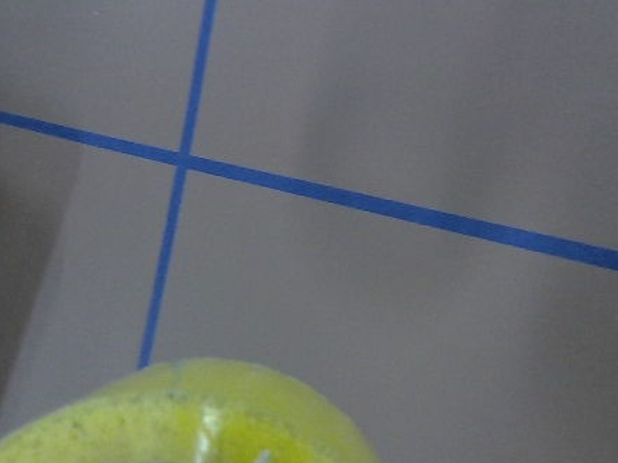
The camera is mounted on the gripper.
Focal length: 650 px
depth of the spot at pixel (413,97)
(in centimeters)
Roughly 38.2 cm.
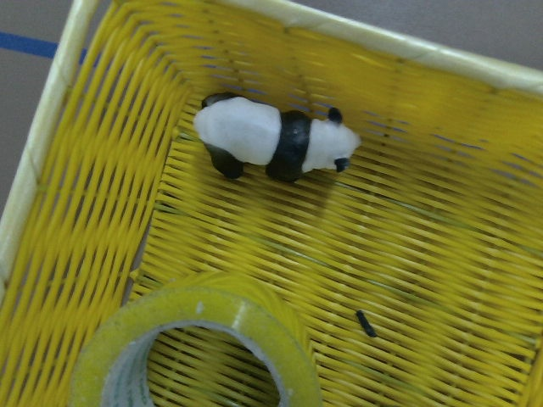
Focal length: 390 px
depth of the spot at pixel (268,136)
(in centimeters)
Roughly 19.4 cm.
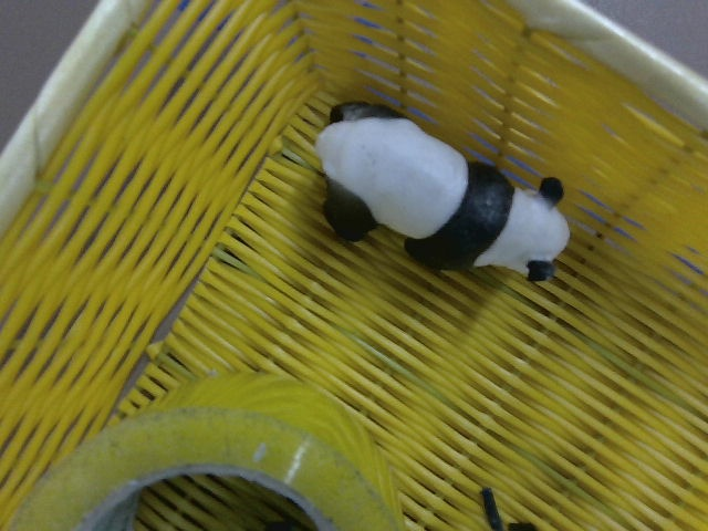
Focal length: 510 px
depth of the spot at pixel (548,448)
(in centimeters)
Roughly 17.9 cm.
